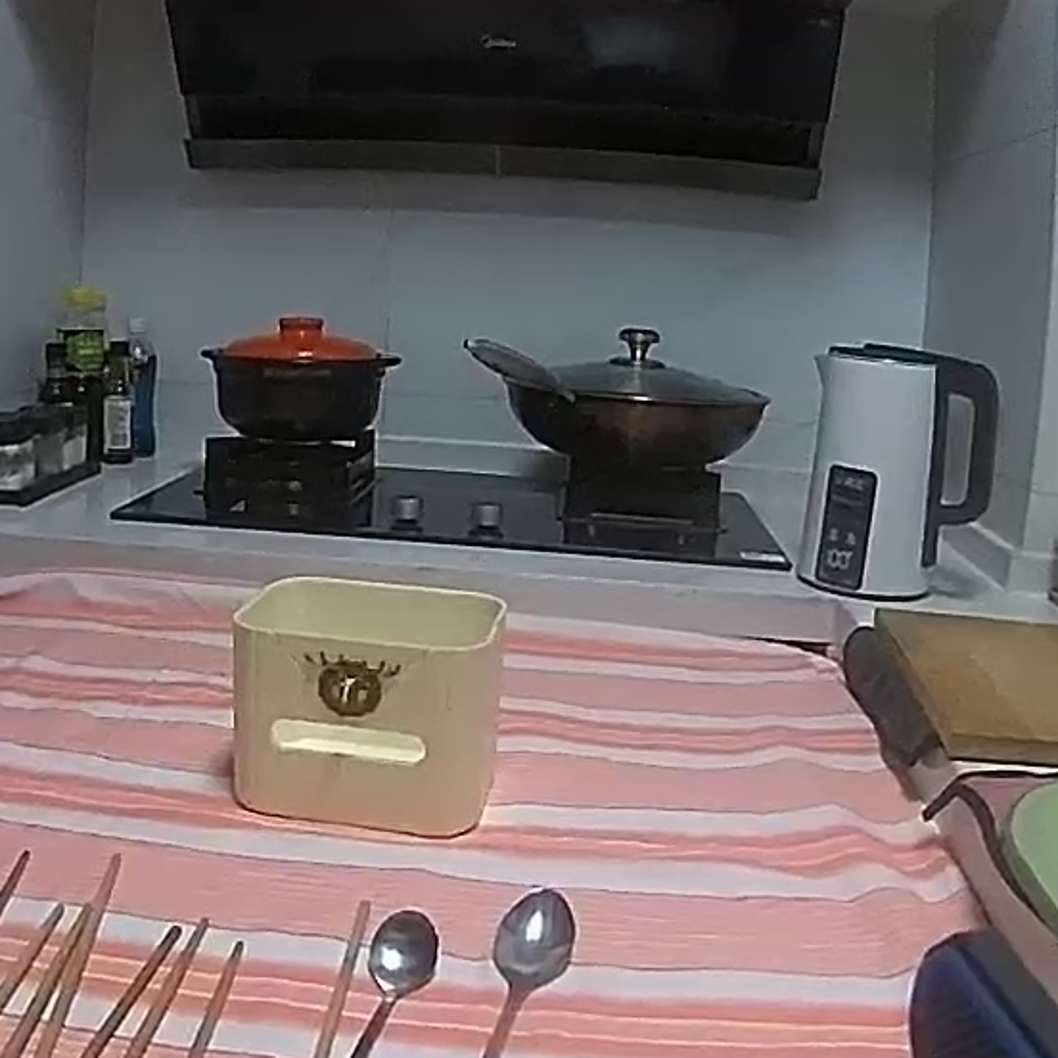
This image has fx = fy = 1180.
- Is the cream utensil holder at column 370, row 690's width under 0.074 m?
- No.
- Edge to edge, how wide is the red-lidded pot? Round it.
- 0.21 m.
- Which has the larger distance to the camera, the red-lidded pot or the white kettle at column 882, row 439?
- The red-lidded pot.
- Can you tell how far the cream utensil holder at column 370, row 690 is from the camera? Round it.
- 0.71 m.
